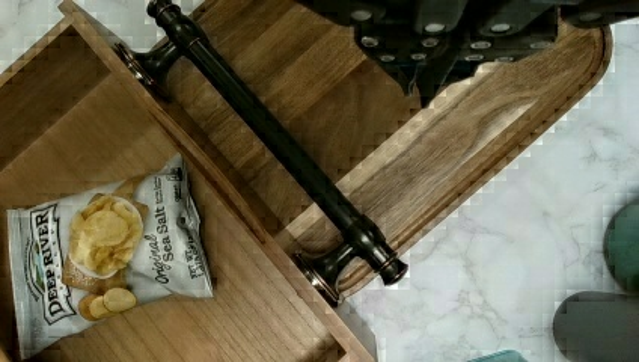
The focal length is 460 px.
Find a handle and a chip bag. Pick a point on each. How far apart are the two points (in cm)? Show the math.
Handle: at (275, 148), depth ≈ 38.4 cm
Chip bag: at (106, 252), depth ≈ 38.8 cm
Difference across the image ≈ 16.5 cm
Depth difference = 38.8 - 38.4 = 0.4 cm
Straight-line distance = sqrt(difference across the image^2 + depth difference^2) = sqrt(16.5^2 + 0.4^2) = 16.5 cm
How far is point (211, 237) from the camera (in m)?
0.43
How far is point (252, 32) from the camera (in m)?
0.46
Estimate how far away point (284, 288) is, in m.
0.42
